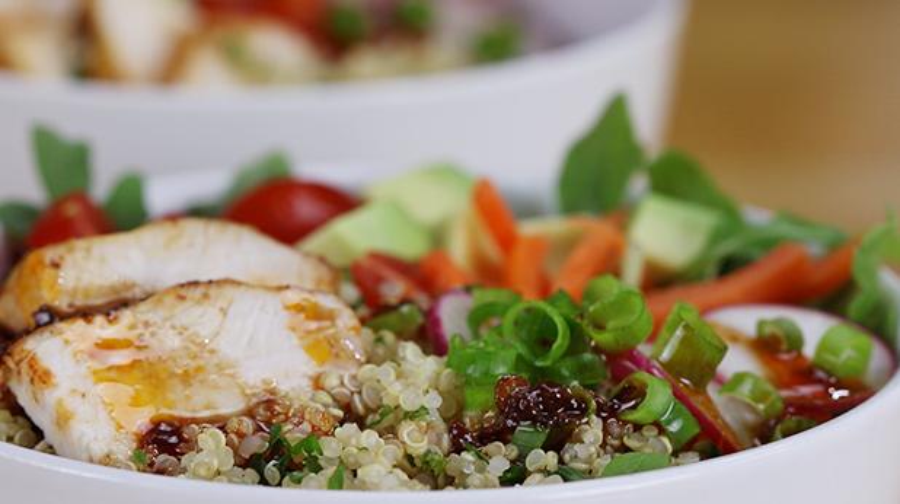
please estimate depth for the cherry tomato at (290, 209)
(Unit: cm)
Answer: Around 45 cm.
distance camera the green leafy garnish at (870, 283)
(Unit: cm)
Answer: The green leafy garnish at (870, 283) sits about 42 cm away.
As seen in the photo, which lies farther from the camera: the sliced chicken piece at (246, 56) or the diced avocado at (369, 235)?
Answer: The farther one is the sliced chicken piece.
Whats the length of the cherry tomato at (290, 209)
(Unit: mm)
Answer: It's about 26 mm long.
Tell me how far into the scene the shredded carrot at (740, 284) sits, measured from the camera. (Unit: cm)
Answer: 43 cm from the camera.
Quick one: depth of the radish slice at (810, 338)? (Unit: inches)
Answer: Roughly 16 in from the viewpoint.
